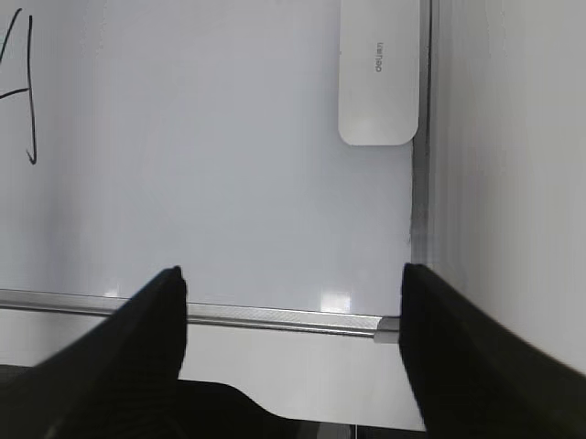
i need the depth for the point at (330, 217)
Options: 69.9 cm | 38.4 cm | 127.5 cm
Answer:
38.4 cm
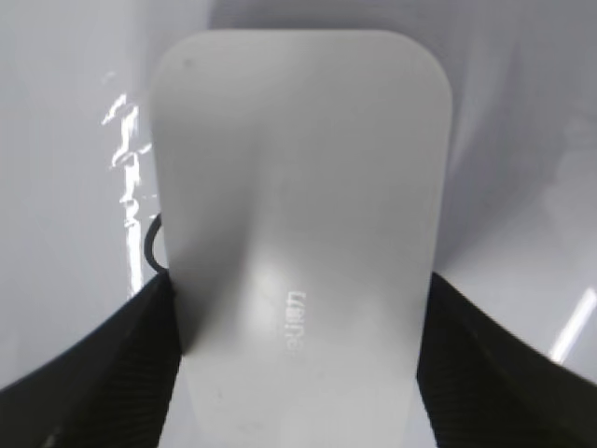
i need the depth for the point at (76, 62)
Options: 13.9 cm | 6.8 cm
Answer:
13.9 cm
